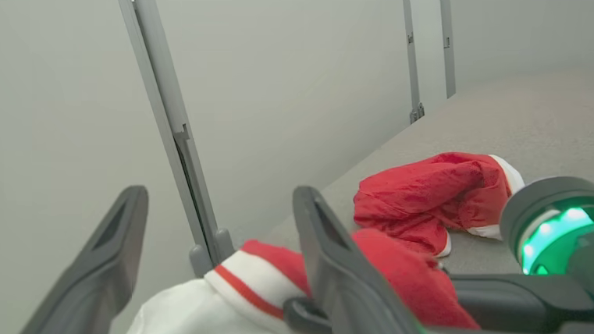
nearer the camera? point column 410, row 13 or point column 193, row 153
Answer: point column 193, row 153
Using depth, how far is point column 297, row 126 from point column 252, row 143?
Answer: approximately 17.7 centimetres
depth of point column 164, row 8
Answer: approximately 69.8 centimetres
Need the closer of point column 311, row 68 and point column 252, row 143 to the camera.
Answer: point column 252, row 143
So which is further, point column 297, row 126 or point column 463, row 77?
Answer: point column 463, row 77
how far away is point column 164, row 8 from point column 193, row 153
Answer: approximately 29.0 centimetres
